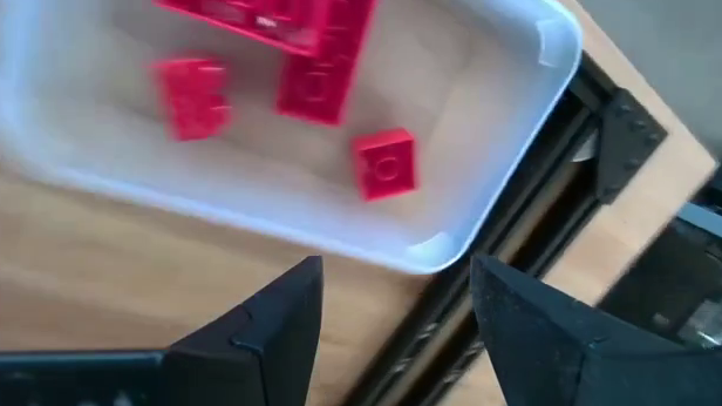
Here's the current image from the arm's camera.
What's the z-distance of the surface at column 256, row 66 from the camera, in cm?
19.1 cm

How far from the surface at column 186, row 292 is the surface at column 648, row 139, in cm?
32.0 cm

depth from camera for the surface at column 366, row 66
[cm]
20.7 cm

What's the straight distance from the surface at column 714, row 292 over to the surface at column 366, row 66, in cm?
226.5 cm

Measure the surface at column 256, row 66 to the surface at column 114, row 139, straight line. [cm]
7.8 cm

